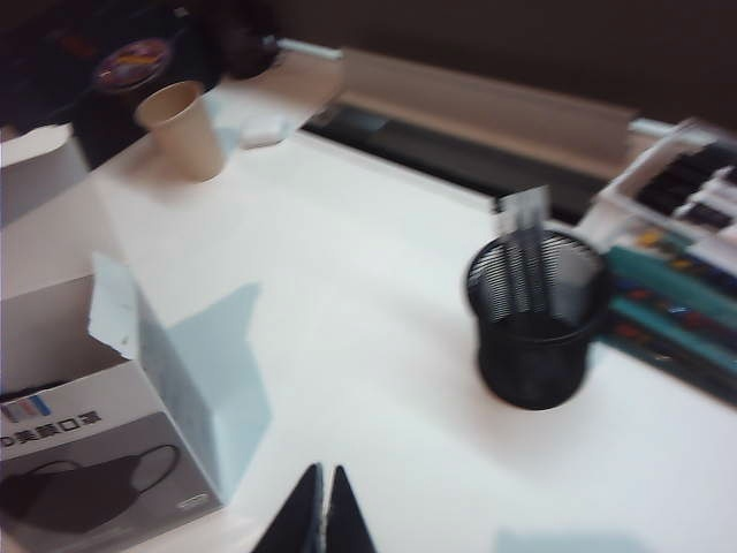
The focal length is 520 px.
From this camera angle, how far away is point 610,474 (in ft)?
1.136

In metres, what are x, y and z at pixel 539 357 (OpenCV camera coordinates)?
(0.105, 0.053, 0.336)

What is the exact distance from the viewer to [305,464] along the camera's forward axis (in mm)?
392

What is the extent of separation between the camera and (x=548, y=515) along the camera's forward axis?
339 mm

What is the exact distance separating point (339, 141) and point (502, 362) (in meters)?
0.376

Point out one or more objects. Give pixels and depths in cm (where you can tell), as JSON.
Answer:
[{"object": "mask box", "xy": [81, 427], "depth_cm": 27.9}, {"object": "black mesh pen holder", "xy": [536, 317]}]

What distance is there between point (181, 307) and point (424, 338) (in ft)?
0.812

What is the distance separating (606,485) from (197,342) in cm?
35.5

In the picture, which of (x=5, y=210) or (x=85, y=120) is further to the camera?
(x=85, y=120)

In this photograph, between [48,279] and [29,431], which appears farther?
[48,279]

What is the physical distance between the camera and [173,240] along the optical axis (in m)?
0.586

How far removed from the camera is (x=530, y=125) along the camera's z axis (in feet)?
1.787

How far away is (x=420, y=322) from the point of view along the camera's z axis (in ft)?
1.472

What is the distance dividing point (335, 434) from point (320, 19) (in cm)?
55.2

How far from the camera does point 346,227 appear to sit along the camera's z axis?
54.0 centimetres

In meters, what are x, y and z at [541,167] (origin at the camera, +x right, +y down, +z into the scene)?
(0.169, -0.109, 0.534)

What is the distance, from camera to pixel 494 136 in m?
0.577

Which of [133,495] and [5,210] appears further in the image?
[133,495]
